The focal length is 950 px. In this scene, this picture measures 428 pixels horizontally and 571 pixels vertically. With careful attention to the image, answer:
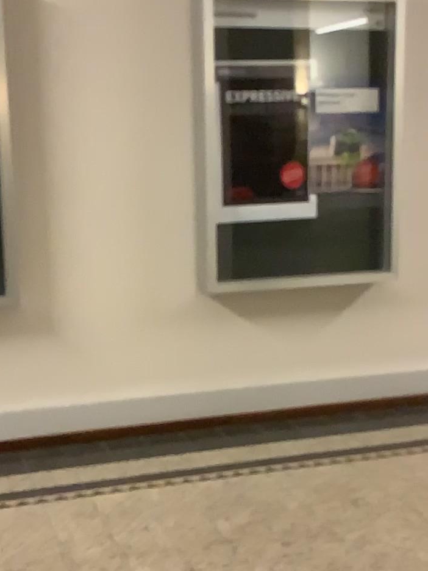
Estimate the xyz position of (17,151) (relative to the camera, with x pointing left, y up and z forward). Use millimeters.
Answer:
(935, 635, 4525)

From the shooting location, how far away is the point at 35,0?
445 centimetres

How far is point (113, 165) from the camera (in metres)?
4.70

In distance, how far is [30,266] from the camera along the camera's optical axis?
4.63 meters

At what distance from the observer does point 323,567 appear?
132 inches

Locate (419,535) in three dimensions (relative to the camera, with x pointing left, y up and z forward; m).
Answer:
(-0.78, -0.94, 3.60)

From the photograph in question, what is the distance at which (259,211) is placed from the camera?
4871 mm

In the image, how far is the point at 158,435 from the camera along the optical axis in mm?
4809

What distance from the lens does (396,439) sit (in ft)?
15.4

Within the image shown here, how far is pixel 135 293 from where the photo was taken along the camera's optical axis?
15.9 feet

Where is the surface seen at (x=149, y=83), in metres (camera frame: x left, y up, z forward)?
(0.32, 1.00, 4.70)

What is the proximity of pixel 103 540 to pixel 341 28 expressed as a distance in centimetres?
282

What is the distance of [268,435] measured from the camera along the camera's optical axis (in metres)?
4.82
